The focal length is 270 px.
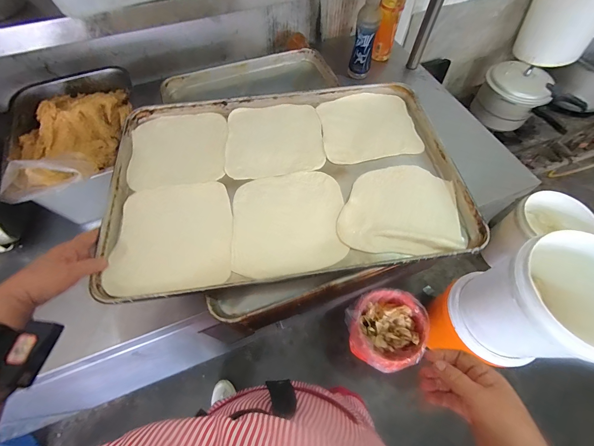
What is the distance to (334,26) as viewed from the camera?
1.015 metres

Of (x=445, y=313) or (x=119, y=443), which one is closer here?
(x=119, y=443)

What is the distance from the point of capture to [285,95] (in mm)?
586

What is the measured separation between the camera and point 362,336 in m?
1.004

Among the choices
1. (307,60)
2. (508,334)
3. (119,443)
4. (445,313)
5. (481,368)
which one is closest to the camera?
(119,443)

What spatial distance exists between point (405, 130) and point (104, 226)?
0.575 m

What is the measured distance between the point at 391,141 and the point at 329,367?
1066 millimetres

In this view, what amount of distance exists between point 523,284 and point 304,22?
3.411 feet

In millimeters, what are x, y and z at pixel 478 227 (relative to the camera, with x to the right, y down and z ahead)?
(291, 6, 437)

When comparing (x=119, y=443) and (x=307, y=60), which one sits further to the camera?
(x=307, y=60)

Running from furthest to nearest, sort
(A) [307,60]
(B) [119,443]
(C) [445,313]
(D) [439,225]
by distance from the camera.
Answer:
(C) [445,313] > (A) [307,60] > (D) [439,225] > (B) [119,443]

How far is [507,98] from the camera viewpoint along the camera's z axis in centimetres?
122.1

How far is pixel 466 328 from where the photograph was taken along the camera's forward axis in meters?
0.922

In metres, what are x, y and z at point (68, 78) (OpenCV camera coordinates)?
(-0.549, -0.346, 0.653)

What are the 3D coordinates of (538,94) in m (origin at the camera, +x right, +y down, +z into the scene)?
(1.028, -0.545, 1.157)

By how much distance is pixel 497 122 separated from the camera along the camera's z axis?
52.05 inches

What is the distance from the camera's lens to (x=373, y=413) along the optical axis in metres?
1.104

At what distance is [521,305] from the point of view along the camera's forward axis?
26.07 inches

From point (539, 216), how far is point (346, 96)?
1.306 meters

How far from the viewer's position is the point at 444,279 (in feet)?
4.433

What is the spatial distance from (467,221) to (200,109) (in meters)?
0.556

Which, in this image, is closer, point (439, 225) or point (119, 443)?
point (119, 443)

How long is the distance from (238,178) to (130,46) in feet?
2.288
